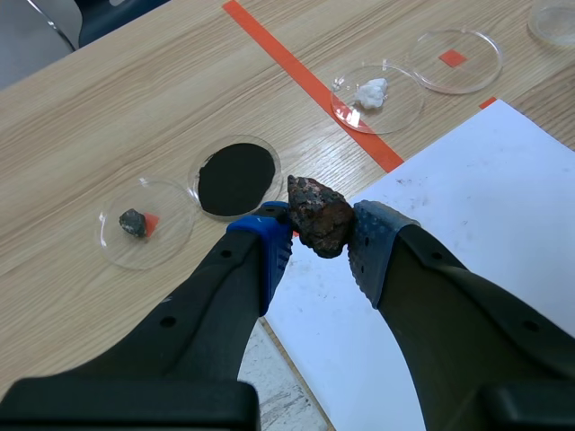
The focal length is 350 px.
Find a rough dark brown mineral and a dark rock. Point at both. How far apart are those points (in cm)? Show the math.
Rough dark brown mineral: pixel (320, 211), depth ~ 13.5 cm
Dark rock: pixel (132, 222), depth ~ 31.1 cm
Offset in the image plane ~ 15.1 cm
Depth offset = 31.1 - 13.5 = 17.6 cm
Distance = sqrt(offset in the image plane**2 + depth offset**2) = sqrt(15.1**2 + 17.6**2) = 23.2 cm
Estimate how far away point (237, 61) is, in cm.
40.9
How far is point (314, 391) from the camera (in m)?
0.251
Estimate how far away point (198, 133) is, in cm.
37.0
